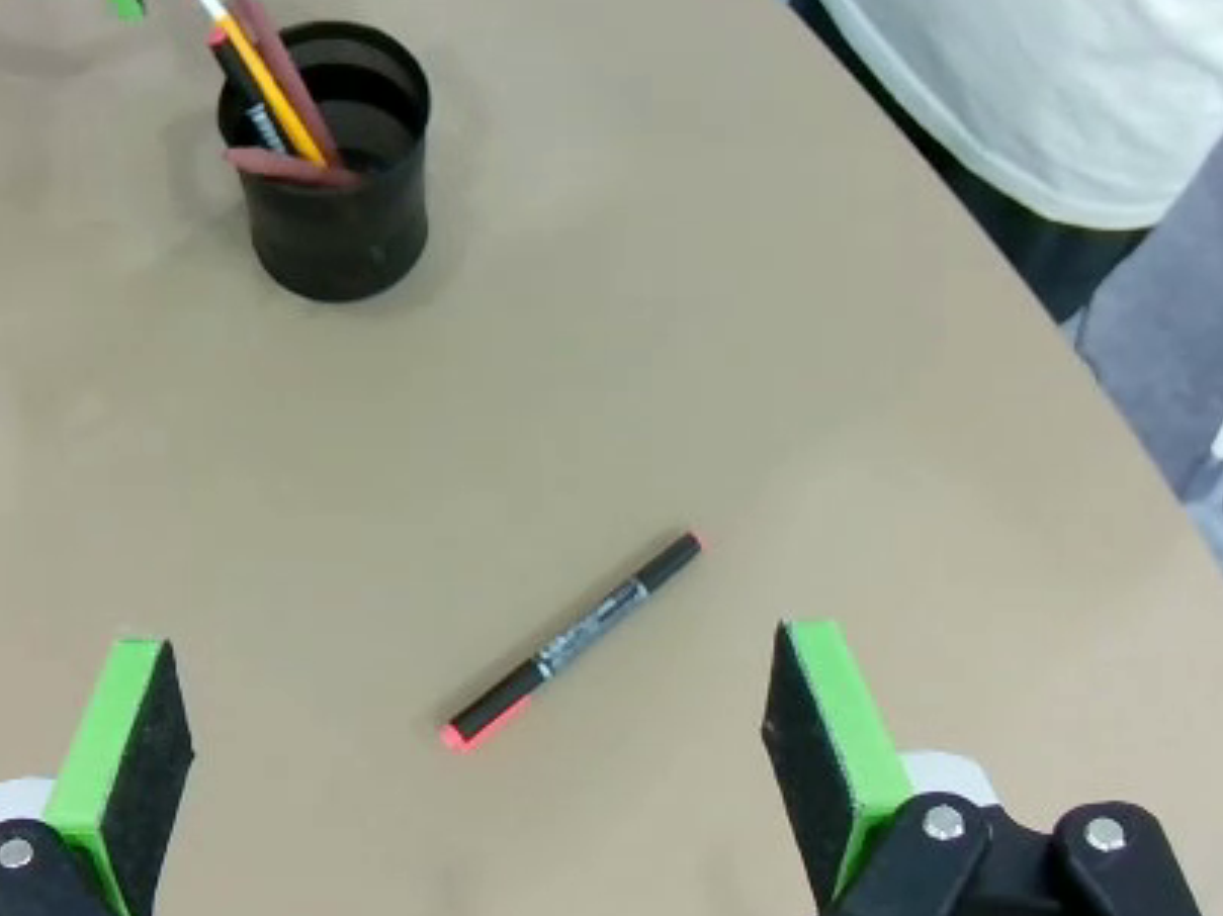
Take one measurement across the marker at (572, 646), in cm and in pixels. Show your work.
True size ≈ 13.1 cm
Endpoints: (450, 744), (699, 545)
Apparent size = sqrt((699 - 450)^2 + (744 - 545)^2) = 319 px
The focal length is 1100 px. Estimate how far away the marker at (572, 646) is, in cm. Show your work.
Distance from the camera = focal length * true size / apparent size = 1100 * 13.1 / 319 = 45.2 cm
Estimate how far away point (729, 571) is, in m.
0.45
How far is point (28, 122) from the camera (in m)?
0.53
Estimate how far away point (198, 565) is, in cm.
44.5
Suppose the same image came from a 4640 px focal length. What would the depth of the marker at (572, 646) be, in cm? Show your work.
Distance from the camera = focal length * true size / apparent size = 4640 * 13.1 / 319 = 190.5 cm
